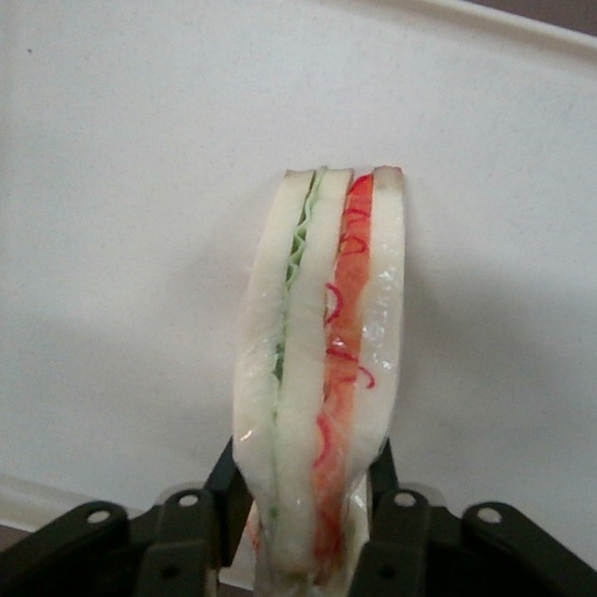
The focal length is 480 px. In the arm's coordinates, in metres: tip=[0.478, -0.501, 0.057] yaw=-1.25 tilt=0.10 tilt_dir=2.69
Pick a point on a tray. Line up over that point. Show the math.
Tray: at (570, 311)
Spot straight below the gripper: (312, 459)
Error right in the image: about 0.102 m
Error up in the image: about 0.039 m
Image right, in the arm's axes = (cos(yaw), sin(yaw)) = (cos(-1.25), sin(-1.25)) = (0.315, -0.949)
Image up, in the arm's axes = (-sin(yaw), cos(yaw)) = (0.949, 0.315)
Move = error right * image right + error up * image up = 0.102 * (0.315, -0.949) + 0.039 * (0.949, 0.315) = (0.069, -0.085) m
Goal = tip + move = (0.478, -0.501) + (0.069, -0.085) = (0.547, -0.586) m
Distance to move = sqrt(0.069^2 + (-0.085)^2) = 0.109 m
Lined up to begin with (within 0.02 m)? 0.109 >= 0.02, so no
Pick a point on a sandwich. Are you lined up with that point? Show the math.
Sandwich: at (326, 350)
Spot straight below the gripper: (312, 459)
Error right in the image: about 0.008 m
Error up in the image: about 0.045 m
Image right, in the arm's axes = (cos(yaw), sin(yaw)) = (cos(-1.25), sin(-1.25)) = (0.315, -0.949)
Image up, in the arm's axes = (-sin(yaw), cos(yaw)) = (0.949, 0.315)
Move = error right * image right + error up * image up = 0.008 * (0.315, -0.949) + 0.045 * (0.949, 0.315) = (0.045, 0.007) m
Goal = tip + move = (0.478, -0.501) + (0.045, 0.007) = (0.523, -0.494) m
Distance to move = sqrt(0.045^2 + 0.007^2) = 0.046 m
Lined up (within 0.02 m)? 0.046 >= 0.02, so no
